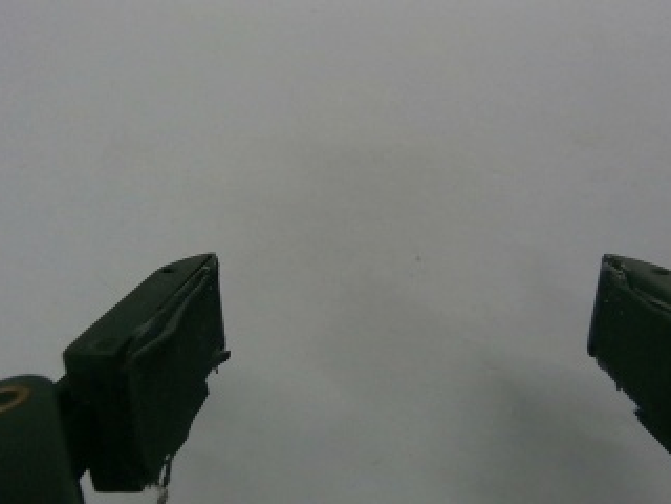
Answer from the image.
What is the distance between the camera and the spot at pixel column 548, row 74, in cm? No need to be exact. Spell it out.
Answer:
Eighteen centimetres.
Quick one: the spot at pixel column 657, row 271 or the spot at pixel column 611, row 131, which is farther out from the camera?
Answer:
The spot at pixel column 611, row 131.
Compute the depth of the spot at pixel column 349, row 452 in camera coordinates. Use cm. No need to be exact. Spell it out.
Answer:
Twelve centimetres.
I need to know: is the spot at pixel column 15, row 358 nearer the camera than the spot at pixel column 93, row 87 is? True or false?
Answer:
True.
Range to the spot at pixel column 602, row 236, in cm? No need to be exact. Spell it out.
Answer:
Fourteen centimetres.
